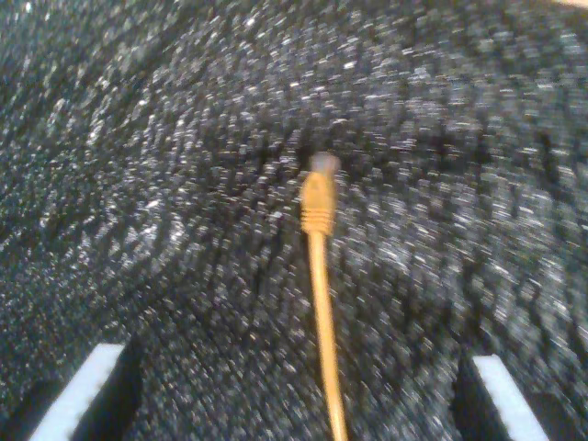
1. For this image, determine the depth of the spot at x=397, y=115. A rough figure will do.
approximately 265mm
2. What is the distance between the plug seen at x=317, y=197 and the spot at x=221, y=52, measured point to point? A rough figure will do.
approximately 83mm
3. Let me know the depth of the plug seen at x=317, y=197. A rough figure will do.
approximately 257mm
